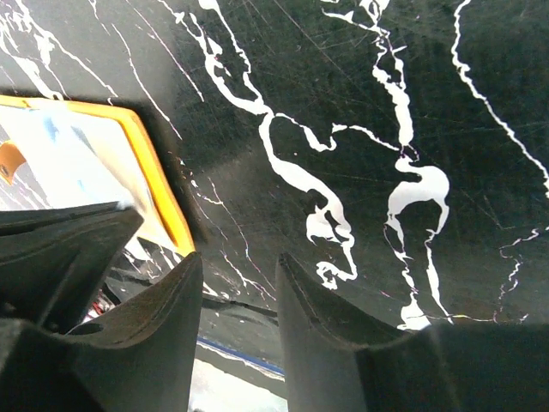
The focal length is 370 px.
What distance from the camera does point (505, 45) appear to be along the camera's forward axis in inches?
3.51

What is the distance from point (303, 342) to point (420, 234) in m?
0.075

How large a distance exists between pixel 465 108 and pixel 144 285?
33.1 cm

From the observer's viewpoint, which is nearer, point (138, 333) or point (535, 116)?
point (138, 333)

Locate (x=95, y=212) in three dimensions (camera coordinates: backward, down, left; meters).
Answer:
(-0.192, 0.004, 0.096)

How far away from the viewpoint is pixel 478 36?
0.296 feet

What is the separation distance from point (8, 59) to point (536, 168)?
0.255m

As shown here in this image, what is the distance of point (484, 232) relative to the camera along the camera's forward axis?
125 millimetres

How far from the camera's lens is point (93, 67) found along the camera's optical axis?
16.7 cm

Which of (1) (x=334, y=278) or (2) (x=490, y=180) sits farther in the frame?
(1) (x=334, y=278)

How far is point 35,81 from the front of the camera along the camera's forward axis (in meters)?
0.202

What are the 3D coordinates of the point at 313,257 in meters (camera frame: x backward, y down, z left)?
(-0.180, 0.025, -0.018)

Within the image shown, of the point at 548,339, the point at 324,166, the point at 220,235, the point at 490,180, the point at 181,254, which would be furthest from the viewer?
the point at 181,254

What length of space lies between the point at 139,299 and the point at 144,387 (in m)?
0.033

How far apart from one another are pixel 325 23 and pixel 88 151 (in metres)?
0.161

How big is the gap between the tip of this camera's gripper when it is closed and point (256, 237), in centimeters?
4.6

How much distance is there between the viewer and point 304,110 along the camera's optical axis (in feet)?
0.418

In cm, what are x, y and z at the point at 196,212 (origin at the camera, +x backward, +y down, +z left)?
(-20.8, 0.4, 4.5)

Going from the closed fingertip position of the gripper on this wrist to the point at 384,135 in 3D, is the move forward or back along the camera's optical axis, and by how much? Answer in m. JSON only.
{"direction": "back", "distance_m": 0.029}

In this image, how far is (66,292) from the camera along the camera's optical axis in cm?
18.1

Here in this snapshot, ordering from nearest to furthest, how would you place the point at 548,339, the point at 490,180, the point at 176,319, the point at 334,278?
the point at 548,339, the point at 176,319, the point at 490,180, the point at 334,278

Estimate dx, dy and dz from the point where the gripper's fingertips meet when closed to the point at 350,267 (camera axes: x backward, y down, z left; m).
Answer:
(-0.023, 0.007, -0.049)

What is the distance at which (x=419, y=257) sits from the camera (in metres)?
0.147

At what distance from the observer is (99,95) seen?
18.0 centimetres

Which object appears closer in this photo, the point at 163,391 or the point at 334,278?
the point at 163,391

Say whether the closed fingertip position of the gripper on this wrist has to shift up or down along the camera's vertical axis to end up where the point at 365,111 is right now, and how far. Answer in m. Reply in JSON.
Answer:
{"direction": "up", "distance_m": 0.050}

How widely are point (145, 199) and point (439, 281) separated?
0.502 ft
